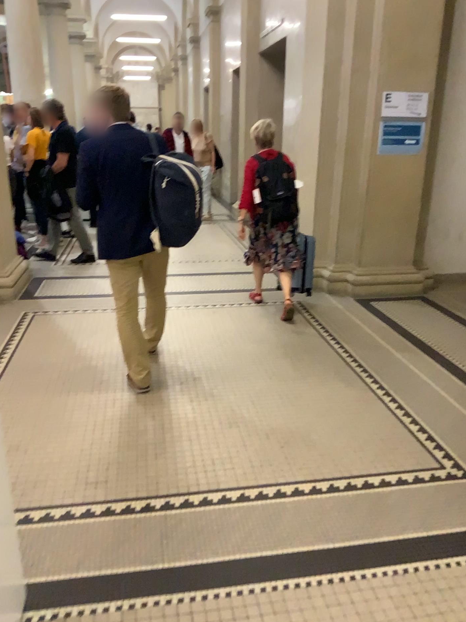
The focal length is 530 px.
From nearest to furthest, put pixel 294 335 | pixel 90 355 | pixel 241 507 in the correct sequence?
pixel 241 507
pixel 90 355
pixel 294 335

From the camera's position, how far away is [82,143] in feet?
9.38

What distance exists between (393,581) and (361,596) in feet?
0.47

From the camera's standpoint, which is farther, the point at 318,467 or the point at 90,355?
the point at 90,355

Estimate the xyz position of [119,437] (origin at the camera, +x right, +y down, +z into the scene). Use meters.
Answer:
(-0.57, 0.64, 2.69)

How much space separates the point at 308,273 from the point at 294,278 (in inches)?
12.3

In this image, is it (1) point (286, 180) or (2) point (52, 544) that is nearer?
(2) point (52, 544)

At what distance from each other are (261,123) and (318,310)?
1651 mm

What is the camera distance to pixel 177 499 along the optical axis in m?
2.26

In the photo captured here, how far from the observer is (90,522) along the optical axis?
83.5 inches

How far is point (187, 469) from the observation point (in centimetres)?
245

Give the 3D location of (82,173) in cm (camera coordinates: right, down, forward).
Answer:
(-81, -74, 285)

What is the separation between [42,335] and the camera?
13.2ft

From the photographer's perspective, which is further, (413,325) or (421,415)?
(413,325)

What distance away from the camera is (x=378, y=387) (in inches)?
129

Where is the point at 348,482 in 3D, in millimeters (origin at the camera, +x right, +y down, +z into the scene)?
(519, 767, 2375)

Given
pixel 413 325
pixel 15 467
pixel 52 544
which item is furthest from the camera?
pixel 413 325

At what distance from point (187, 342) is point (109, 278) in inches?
39.7

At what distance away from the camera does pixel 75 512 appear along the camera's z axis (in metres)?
2.17

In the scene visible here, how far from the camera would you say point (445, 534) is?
6.78 feet

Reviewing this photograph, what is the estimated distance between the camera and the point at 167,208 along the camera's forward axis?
2.85 m

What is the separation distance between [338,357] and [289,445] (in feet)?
3.96

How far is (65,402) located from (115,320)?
109 centimetres
